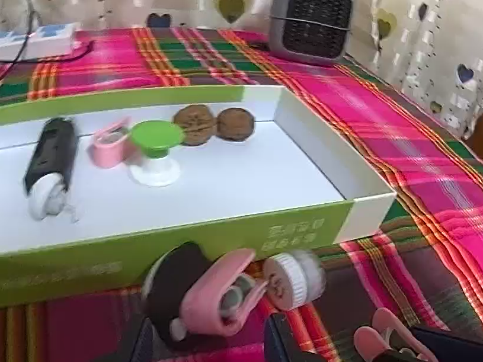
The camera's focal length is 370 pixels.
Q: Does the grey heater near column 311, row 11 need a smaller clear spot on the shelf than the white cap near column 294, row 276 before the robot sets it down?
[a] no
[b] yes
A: a
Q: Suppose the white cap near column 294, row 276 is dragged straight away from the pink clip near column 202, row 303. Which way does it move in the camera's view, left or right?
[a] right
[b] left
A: a
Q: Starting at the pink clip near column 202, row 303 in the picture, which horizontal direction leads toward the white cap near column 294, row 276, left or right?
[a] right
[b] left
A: a
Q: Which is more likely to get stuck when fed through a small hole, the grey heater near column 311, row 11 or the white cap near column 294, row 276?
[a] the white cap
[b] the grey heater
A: b
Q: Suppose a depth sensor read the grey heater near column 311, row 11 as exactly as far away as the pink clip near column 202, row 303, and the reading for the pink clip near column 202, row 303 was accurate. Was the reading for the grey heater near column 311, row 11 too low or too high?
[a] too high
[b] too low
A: b
